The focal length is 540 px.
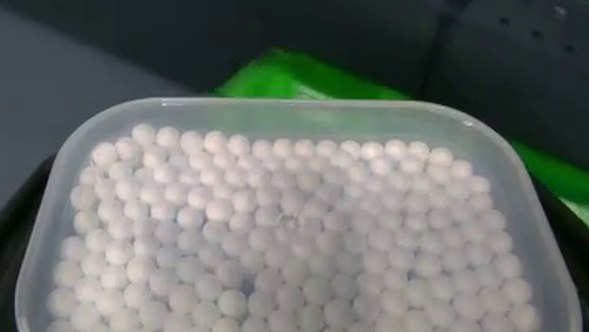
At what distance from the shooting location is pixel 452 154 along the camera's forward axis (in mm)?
106

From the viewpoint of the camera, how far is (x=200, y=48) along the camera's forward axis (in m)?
0.364

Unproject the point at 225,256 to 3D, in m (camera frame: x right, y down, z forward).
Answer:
(-0.011, 0.014, 0.086)

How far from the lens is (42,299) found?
0.254 feet

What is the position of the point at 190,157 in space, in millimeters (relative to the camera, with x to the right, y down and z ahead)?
(-19, -1, 96)

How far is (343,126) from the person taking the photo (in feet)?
0.340

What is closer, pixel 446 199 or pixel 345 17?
pixel 446 199

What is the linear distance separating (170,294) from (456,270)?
45 mm

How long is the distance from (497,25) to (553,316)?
36.6 centimetres

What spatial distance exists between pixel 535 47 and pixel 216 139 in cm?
37.5

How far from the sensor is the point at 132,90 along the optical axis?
1.100 ft

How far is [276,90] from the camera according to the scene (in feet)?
0.749

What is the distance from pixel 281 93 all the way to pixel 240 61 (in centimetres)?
14.7

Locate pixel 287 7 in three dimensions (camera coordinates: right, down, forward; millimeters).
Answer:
(-7, -113, 400)

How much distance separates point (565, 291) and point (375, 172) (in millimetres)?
34

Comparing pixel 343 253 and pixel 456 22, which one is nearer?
pixel 343 253

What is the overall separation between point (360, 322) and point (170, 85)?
11.25 inches

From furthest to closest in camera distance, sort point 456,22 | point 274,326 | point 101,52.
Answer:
1. point 456,22
2. point 101,52
3. point 274,326

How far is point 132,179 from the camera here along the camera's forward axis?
0.301 ft

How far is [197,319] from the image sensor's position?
0.258 ft

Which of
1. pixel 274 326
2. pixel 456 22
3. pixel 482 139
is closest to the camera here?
pixel 274 326

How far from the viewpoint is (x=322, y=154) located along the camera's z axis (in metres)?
0.101
